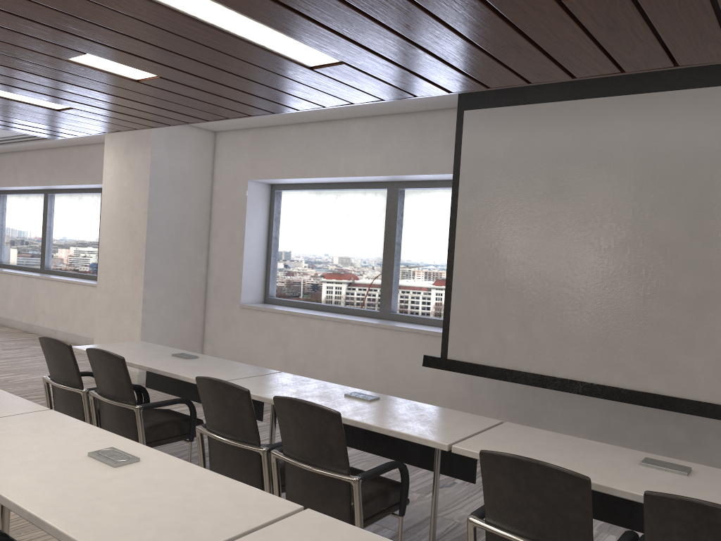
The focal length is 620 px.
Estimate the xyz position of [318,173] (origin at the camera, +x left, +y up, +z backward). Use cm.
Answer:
(44, 101, -651)

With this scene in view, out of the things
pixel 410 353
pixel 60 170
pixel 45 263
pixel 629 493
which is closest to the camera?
pixel 629 493

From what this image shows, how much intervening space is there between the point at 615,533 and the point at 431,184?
138 inches

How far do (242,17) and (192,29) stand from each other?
28 centimetres

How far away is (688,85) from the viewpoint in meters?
3.90

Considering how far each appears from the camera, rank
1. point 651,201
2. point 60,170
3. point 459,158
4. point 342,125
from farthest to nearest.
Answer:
point 60,170 > point 342,125 > point 459,158 > point 651,201

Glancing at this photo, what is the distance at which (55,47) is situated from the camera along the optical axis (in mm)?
3006

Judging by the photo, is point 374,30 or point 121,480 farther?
point 374,30

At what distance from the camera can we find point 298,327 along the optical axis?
6625 millimetres

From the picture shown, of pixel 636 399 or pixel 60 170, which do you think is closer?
pixel 636 399

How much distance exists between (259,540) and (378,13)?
1.84 m

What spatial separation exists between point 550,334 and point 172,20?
315 centimetres

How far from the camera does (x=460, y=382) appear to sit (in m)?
5.49

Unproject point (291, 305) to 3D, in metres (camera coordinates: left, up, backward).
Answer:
(0.80, -0.40, -7.20)

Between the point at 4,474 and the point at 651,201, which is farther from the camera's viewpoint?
the point at 651,201

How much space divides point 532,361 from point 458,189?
140cm

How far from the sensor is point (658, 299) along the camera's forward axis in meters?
3.97

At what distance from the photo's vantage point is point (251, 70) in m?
3.19

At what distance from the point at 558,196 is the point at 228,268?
4.16m

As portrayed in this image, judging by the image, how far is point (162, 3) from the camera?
239cm

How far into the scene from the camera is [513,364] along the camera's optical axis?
4.54 meters

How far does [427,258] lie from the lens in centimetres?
620

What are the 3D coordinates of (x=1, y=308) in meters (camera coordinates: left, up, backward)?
(6.13, -0.64, -10.64)
